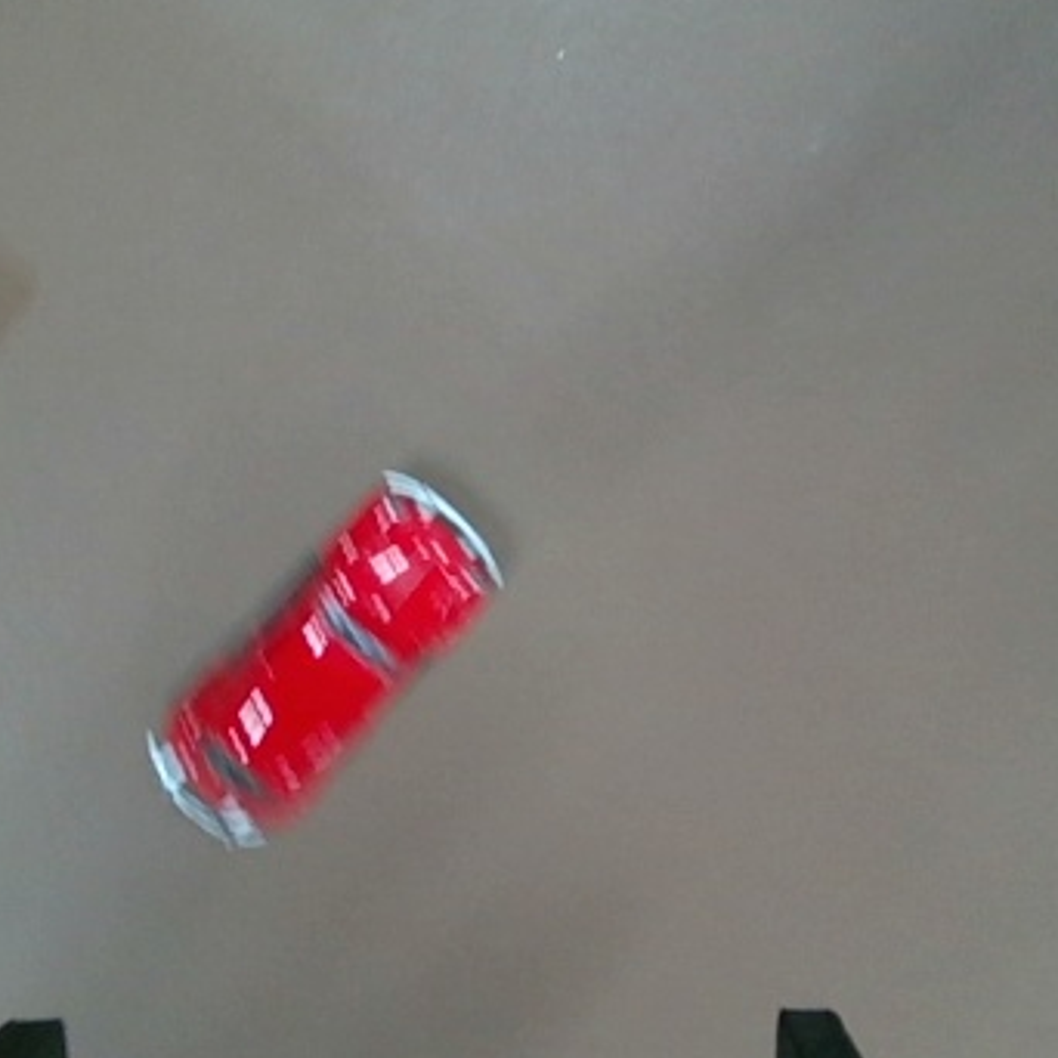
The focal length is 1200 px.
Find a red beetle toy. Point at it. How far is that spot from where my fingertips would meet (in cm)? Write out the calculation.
Where the fingertips would meet: at (429, 1039), depth ~ 16.4 cm
Red beetle toy: at (242, 750), depth ~ 34.8 cm
Forward = object depth - fingertip depth = 34.8 - 16.4 = 18.4 cm
Right of the fingertips ~ -6.5 cm
Down from the fingertips ~ -1.5 cm
Straight-line distance = sqrt(forward**2 + right**2 + down**2) = sqrt(18.4**2 + (-6.5)**2 + (-1.5)**2) = 19.6 cm
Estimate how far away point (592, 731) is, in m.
0.372
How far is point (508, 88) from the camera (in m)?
0.338
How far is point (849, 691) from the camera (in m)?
0.378
